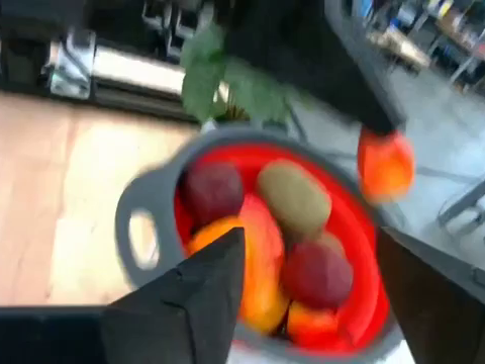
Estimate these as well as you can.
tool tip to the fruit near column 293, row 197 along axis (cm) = 15.1
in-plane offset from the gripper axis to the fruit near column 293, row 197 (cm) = right 0.2, down 4.9
